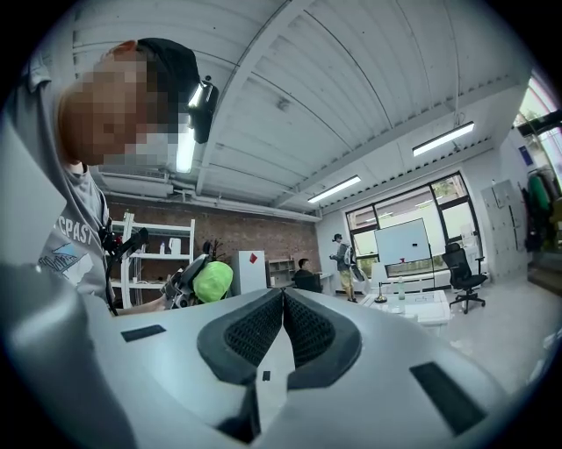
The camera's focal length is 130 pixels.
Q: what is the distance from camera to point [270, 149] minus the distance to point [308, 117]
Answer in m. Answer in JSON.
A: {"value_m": 0.50}
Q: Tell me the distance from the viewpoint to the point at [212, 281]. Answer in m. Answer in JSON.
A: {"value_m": 0.24}
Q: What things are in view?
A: In view are gripper fingers, a person in a cap, a bright green object, white shelves, a whiteboard, an office chair, windows, ceiling lights and people in the background.
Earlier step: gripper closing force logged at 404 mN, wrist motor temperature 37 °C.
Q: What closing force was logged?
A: The logged closing force was 404 mN.
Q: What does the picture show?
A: A fisheye view past dark gripper fingers shows a person in a cap holding a bright green object in a white-ceilinged workroom, with other people in the background.
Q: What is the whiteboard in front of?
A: The large windows.
